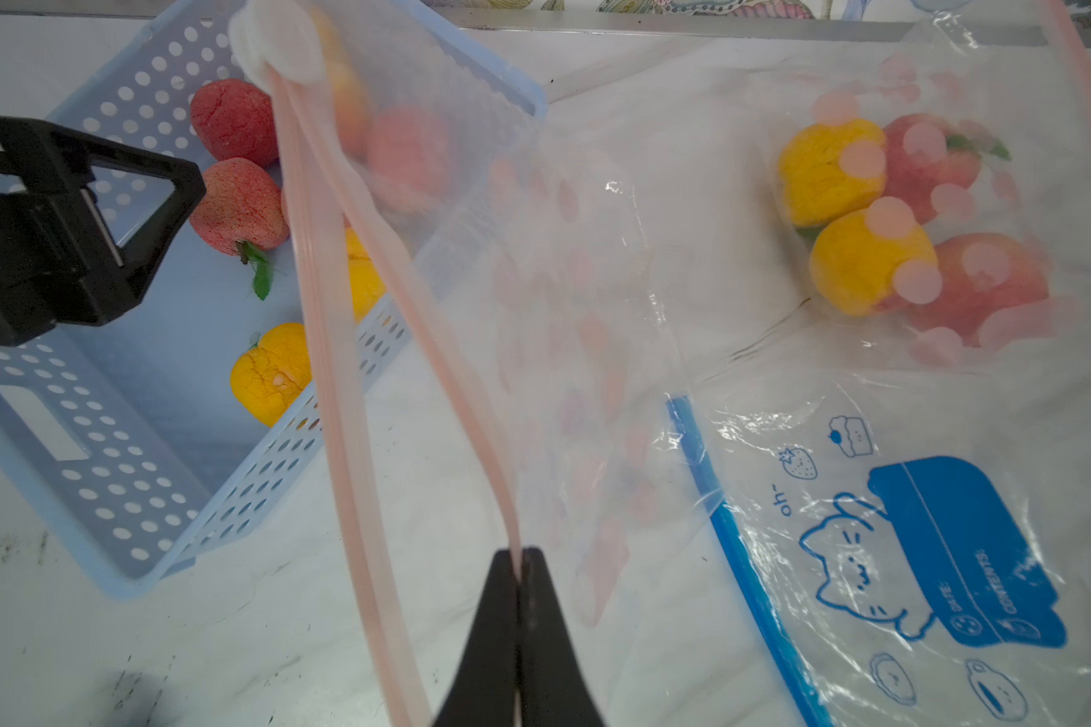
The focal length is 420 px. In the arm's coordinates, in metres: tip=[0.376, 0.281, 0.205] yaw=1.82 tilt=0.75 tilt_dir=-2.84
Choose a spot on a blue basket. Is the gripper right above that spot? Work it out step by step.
Blue basket: at (106, 413)
Spot straight below the gripper: (528, 507)
Offset right in the image: about -0.286 m
Offset up in the image: about 0.052 m
Image right, in the arm's axes = (cos(yaw), sin(yaw)) = (cos(1.82), sin(1.82)) = (-0.247, 0.969)
Image up, in the arm's axes = (-sin(yaw), cos(yaw)) = (-0.969, -0.247)
Move = offset right * image right + offset up * image up = -0.286 * (-0.247, 0.969) + 0.052 * (-0.969, -0.247) = (0.020, -0.290) m
New position = tip + move = (0.376, 0.281) + (0.020, -0.290) = (0.396, -0.009) m
Length of the move = sqrt(0.020^2 + (-0.290)^2) = 0.291 m
Lined up (within 0.02 m)? 0.291 >= 0.02, so no
